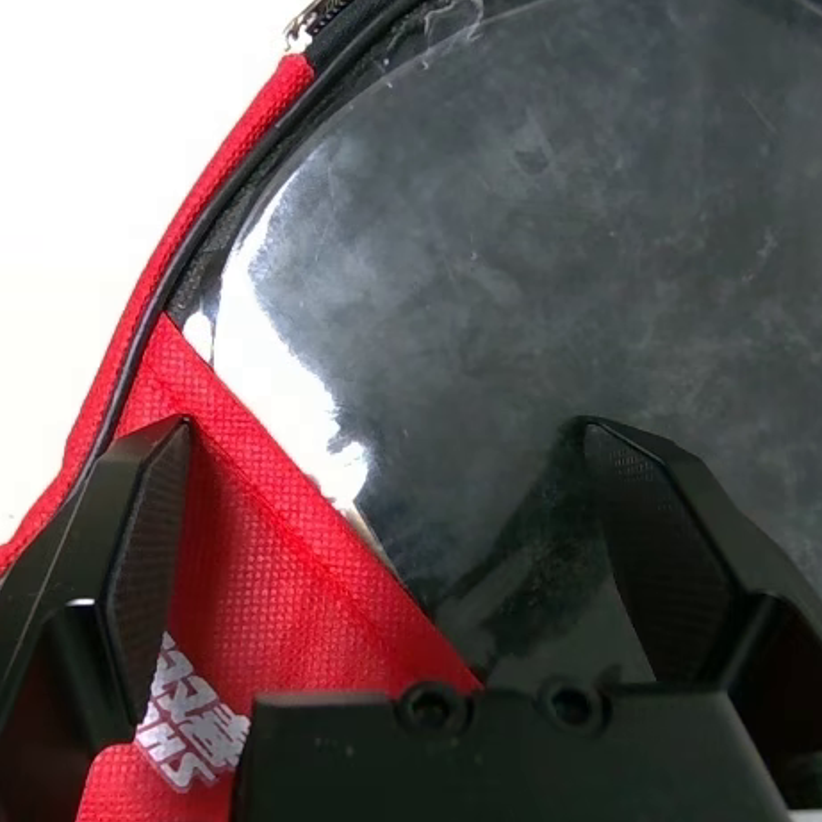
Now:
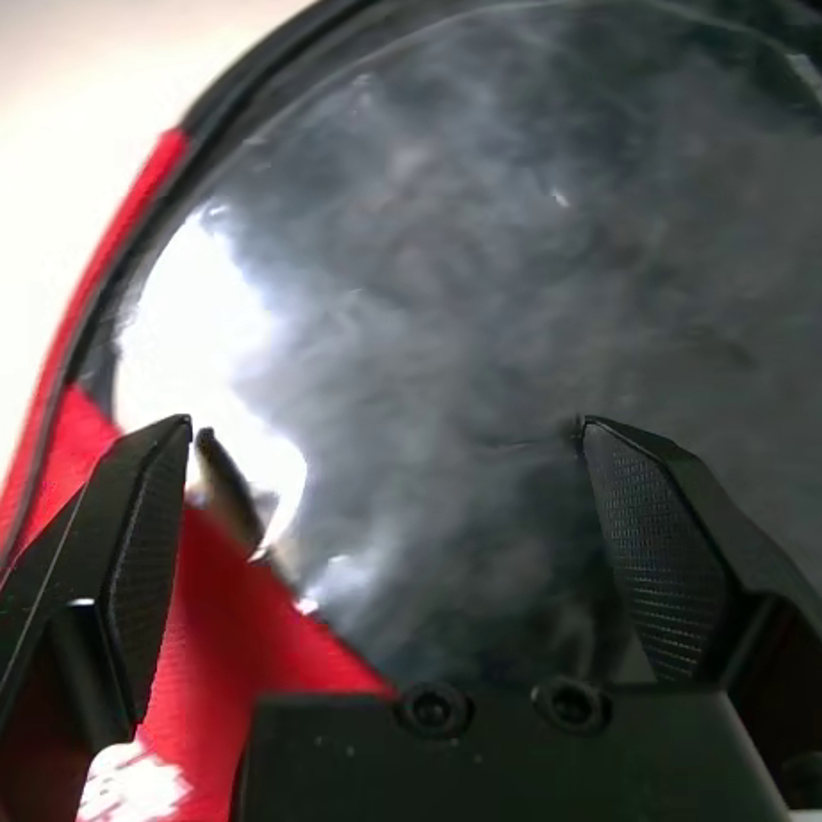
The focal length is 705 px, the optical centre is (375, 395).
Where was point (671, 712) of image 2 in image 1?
on the gripper
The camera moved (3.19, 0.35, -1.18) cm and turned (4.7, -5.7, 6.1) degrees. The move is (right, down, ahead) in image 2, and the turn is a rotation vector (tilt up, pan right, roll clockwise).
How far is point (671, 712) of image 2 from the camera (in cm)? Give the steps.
Match in image 1: it moves with the camera, so can't triangulate
Estimated depth ≈ 6.3 cm
